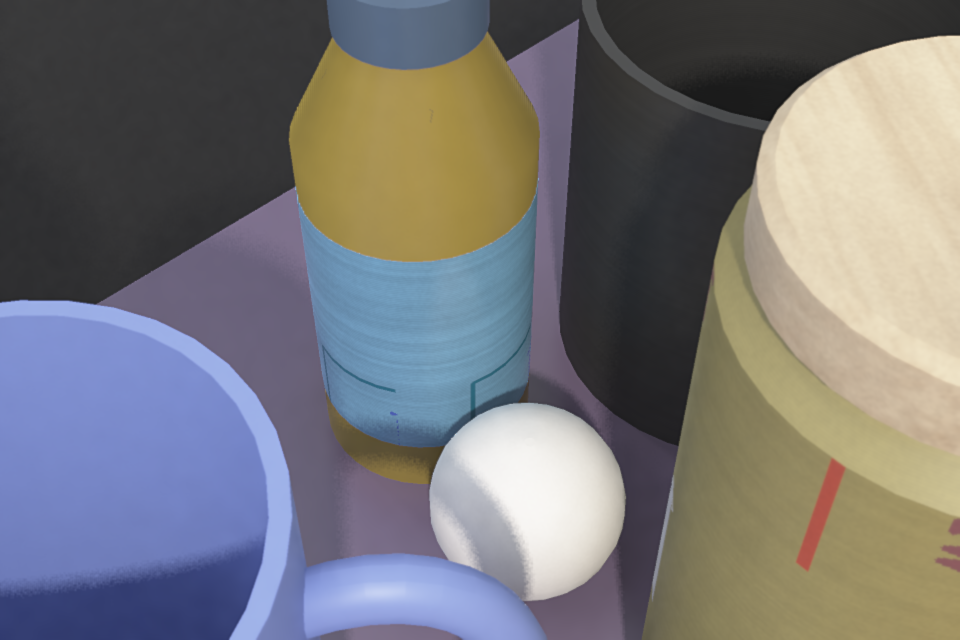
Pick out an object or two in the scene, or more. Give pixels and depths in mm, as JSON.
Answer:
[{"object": "ball", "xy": [528, 499], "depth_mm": 259}]

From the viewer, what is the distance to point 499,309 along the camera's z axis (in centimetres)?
27.3

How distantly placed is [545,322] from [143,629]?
13.5cm

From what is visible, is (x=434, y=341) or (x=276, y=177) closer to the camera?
(x=434, y=341)

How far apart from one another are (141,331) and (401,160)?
6.9 cm

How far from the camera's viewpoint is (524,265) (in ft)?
0.90

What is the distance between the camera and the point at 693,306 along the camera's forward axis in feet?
0.92

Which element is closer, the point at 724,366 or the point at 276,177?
the point at 724,366

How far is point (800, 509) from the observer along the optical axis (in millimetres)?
166

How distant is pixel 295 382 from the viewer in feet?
1.08

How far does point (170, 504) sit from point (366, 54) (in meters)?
0.09

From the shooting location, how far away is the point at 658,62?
32.4cm

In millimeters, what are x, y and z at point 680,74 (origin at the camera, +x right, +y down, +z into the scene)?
(52, -63, 331)

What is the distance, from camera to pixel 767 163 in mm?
162

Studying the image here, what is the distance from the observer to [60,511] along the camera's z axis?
0.23 m

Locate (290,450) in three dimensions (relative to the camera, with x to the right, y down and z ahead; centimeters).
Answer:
(-4.7, 3.2, 31.6)

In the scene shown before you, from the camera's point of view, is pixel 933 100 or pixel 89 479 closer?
pixel 933 100

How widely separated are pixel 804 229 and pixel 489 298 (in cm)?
12.1
